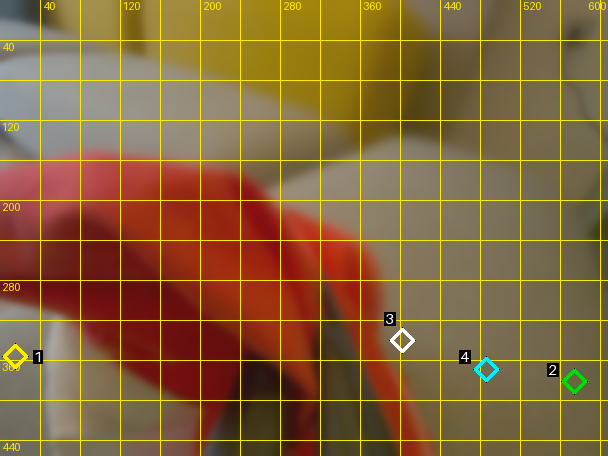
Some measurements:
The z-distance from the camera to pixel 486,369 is 21.7 cm.
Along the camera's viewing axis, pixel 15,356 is 17.9 cm out.
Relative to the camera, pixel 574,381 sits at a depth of 22.3 cm.
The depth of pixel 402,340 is 22.1 cm.
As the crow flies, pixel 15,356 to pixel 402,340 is 24.6 cm.
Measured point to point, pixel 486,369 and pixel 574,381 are 7.1 cm apart.
